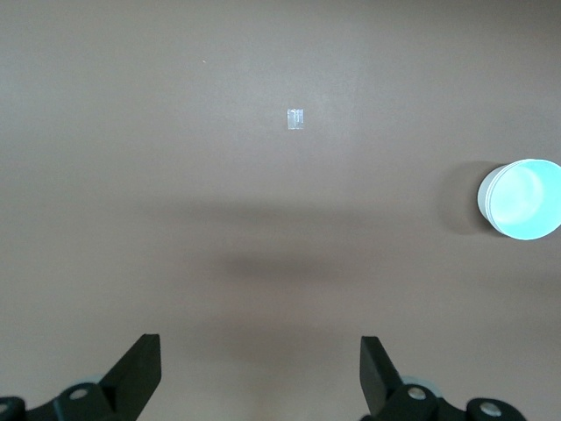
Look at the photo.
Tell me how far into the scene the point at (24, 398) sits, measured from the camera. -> The depth is 62.1cm.
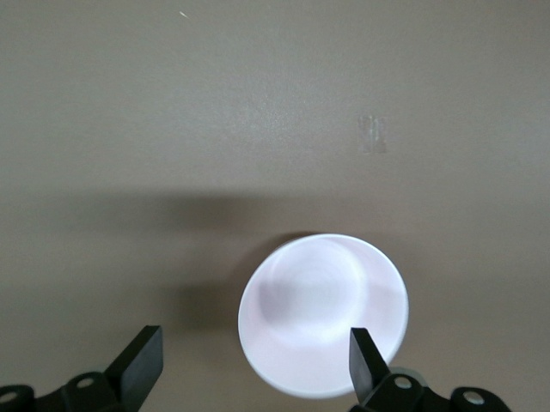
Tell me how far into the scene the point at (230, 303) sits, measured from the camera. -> The depth is 26.0cm.
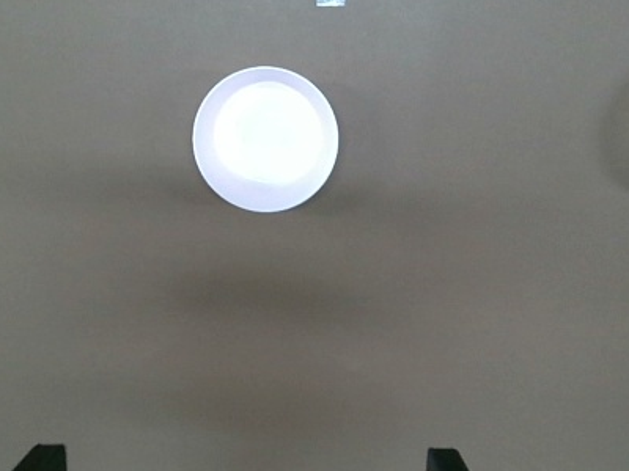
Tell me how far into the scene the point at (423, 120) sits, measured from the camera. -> The depth is 53.3cm.
